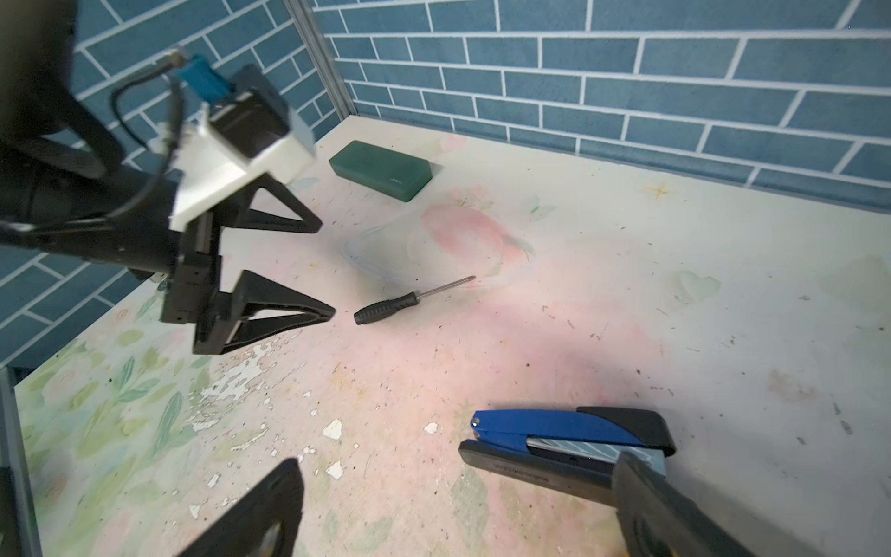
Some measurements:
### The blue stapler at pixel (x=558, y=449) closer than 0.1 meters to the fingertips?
No

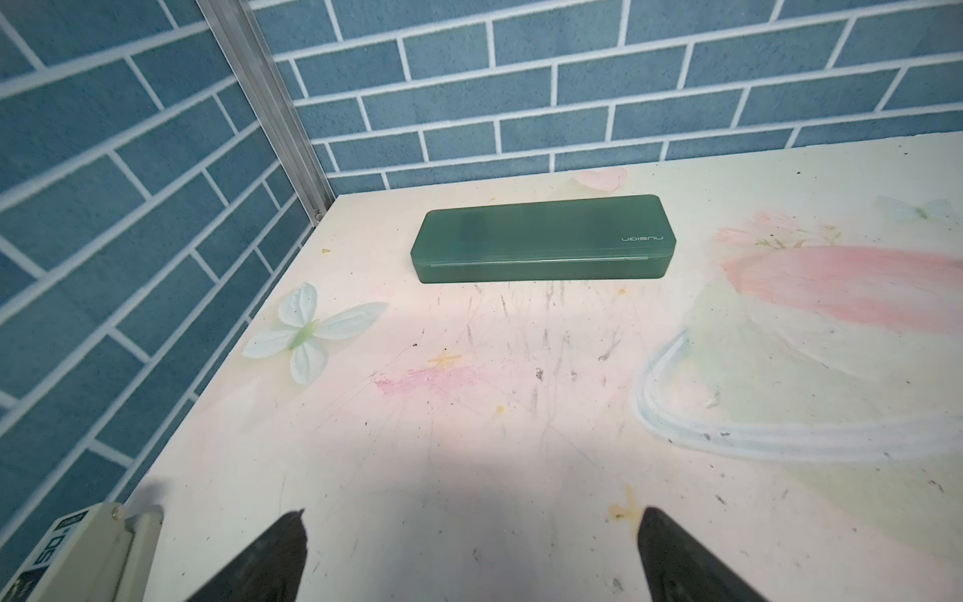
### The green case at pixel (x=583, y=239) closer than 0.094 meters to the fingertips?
No

